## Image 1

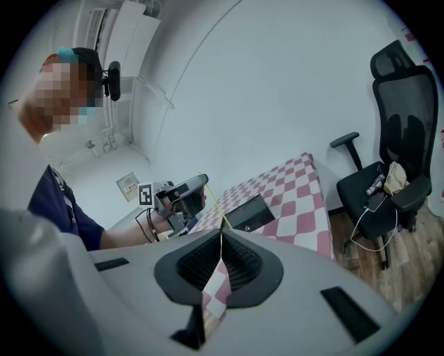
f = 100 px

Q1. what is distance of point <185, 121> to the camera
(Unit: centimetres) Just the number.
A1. 115

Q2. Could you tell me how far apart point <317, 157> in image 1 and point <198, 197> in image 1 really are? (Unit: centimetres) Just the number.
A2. 91

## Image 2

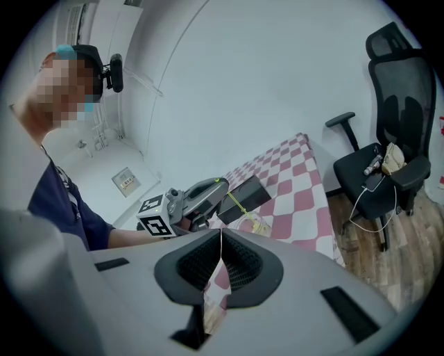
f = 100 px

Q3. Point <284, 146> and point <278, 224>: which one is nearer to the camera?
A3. point <278, 224>

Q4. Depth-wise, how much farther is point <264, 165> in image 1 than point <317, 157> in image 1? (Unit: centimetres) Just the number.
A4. 28

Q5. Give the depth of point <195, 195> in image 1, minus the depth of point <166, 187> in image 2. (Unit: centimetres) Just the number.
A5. -211

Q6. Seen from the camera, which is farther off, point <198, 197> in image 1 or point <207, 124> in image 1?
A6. point <207, 124> in image 1

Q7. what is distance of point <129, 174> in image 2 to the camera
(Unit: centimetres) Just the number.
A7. 192

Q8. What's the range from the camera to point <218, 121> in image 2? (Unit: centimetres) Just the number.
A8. 92

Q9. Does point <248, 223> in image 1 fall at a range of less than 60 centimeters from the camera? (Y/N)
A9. Y

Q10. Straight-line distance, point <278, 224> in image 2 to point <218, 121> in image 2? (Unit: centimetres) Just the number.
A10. 95

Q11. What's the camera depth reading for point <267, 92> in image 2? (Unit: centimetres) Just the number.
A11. 61

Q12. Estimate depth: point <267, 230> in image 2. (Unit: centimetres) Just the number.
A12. 25

